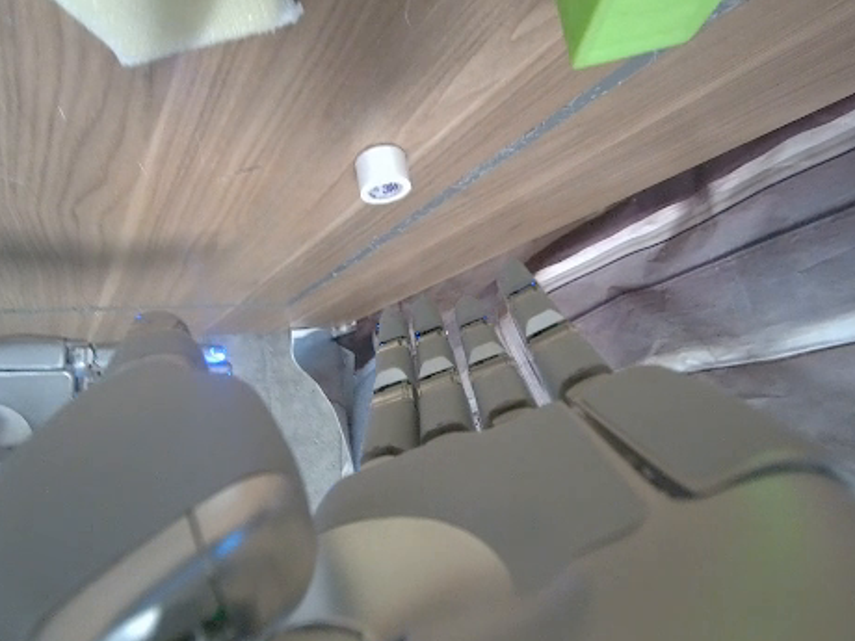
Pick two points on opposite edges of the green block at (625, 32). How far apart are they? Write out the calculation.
Physical size ≈ 5.7 cm
Edge pixels: (564, 32), (696, 32)
Size in pixels = 696 − 564 = 132 px
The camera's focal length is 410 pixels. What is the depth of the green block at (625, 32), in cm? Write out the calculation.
Distance from the camera = focal length × physical size ÷ size in pixels = 410 × 5.7 ÷ 132 = 17.7 cm
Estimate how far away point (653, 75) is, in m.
0.298
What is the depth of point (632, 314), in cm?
56.8
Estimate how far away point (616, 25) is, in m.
0.169
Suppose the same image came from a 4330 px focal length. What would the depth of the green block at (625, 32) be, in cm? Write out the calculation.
Distance from the camera = focal length × physical size ÷ size in pixels = 4330 × 5.7 ÷ 132 = 187.0 cm
